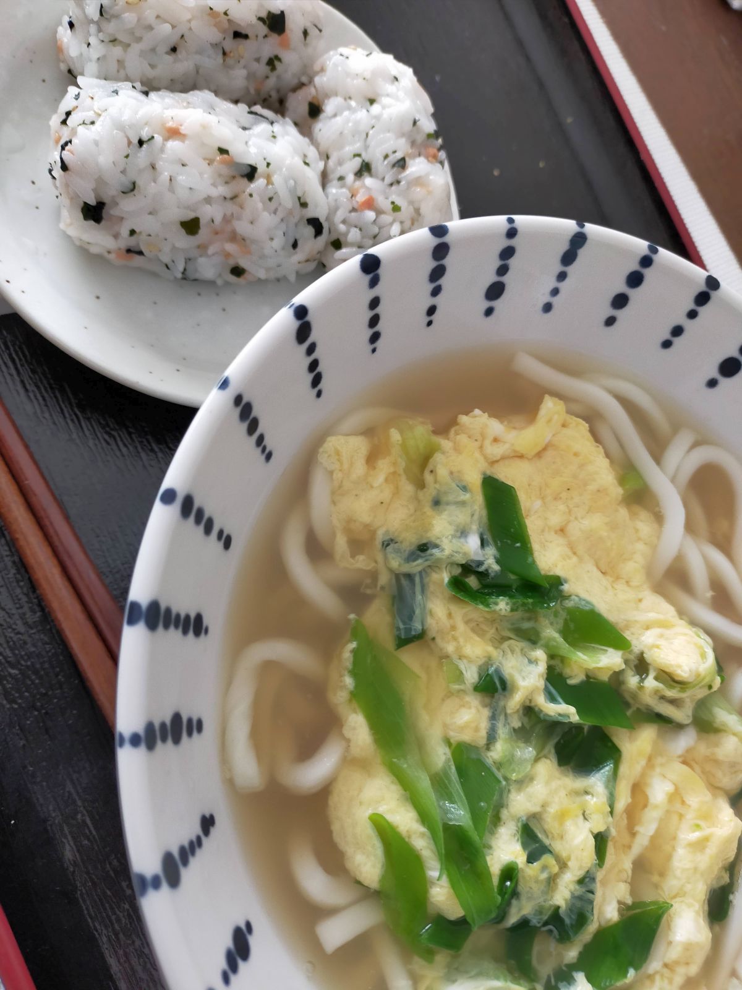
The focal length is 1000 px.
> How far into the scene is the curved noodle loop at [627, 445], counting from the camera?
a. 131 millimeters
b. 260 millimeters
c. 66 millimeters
b.
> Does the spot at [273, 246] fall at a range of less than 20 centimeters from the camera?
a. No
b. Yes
a.
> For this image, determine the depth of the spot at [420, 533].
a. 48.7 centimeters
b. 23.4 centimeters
b.
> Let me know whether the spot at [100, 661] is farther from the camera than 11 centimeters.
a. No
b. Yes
b.
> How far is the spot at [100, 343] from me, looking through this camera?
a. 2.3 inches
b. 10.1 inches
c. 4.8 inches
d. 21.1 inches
b.
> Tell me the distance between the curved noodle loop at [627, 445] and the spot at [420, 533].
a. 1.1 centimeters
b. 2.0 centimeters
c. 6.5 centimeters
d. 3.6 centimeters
c.
